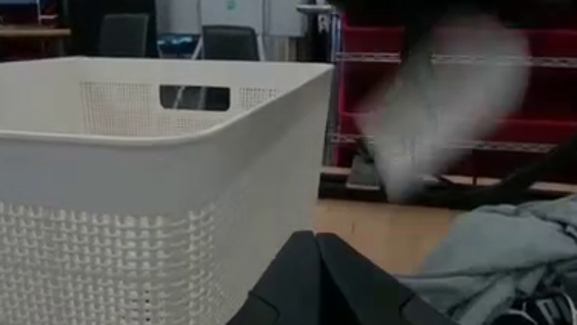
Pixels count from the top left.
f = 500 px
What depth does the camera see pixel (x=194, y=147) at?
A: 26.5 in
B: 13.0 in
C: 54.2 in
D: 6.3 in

D: 6.3 in

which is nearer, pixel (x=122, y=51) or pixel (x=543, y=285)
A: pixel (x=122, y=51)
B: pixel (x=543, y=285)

B: pixel (x=543, y=285)

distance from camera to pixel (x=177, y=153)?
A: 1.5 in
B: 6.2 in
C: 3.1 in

B: 6.2 in

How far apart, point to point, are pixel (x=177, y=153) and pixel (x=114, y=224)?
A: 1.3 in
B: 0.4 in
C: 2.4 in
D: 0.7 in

A: 1.3 in

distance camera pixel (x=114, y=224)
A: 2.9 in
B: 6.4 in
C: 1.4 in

B: 6.4 in

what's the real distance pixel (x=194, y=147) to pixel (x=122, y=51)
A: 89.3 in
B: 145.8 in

B: 145.8 in

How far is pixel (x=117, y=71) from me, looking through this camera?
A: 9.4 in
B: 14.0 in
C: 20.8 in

C: 20.8 in

